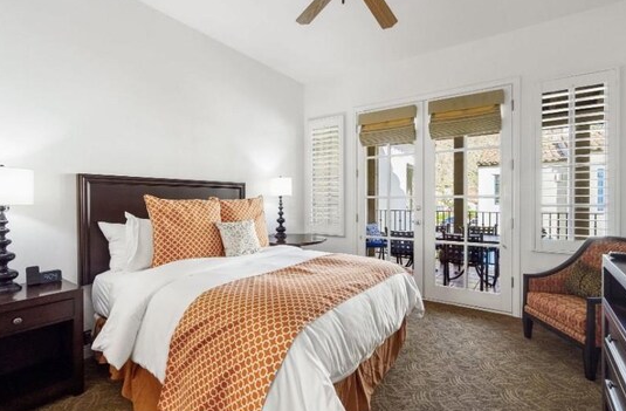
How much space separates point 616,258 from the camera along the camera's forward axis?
1441 mm

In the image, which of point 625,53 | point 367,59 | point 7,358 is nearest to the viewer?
point 7,358

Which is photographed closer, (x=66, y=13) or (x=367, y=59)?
(x=66, y=13)

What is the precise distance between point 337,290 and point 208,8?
269 centimetres

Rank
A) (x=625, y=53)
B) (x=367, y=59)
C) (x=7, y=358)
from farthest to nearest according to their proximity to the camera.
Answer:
(x=367, y=59) → (x=625, y=53) → (x=7, y=358)

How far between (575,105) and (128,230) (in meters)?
3.81

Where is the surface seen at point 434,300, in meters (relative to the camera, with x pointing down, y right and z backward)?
(1.07, 1.39, -3.76)

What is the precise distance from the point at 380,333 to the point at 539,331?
6.35 ft

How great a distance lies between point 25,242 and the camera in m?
2.36

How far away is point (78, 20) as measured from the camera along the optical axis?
2.59m

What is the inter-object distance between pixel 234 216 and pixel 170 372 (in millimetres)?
1532

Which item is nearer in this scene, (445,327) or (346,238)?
(445,327)

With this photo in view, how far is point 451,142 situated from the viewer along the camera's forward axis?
361 cm

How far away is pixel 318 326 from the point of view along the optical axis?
146cm

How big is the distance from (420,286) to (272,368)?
292 centimetres

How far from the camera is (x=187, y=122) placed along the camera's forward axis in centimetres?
330

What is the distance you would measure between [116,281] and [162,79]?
1809 mm

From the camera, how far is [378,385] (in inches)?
83.4

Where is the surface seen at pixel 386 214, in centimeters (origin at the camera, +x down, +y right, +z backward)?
(11, 91, -407)

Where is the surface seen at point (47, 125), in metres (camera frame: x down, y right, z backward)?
(-0.55, -1.82, -2.44)

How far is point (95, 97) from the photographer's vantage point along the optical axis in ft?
8.79

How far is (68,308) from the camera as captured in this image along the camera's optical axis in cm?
207

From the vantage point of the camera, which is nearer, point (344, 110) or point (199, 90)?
point (199, 90)
